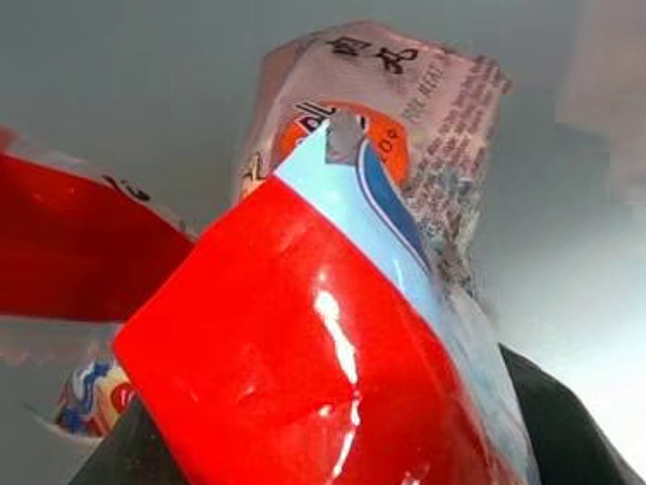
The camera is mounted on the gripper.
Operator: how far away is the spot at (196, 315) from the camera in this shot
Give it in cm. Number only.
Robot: 6.4
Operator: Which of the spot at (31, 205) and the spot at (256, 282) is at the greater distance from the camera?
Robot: spot at (31, 205)
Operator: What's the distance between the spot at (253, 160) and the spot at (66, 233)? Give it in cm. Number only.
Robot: 2.7
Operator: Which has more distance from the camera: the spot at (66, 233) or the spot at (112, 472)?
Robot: spot at (66, 233)
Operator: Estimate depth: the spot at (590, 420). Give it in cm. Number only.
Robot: 7.3
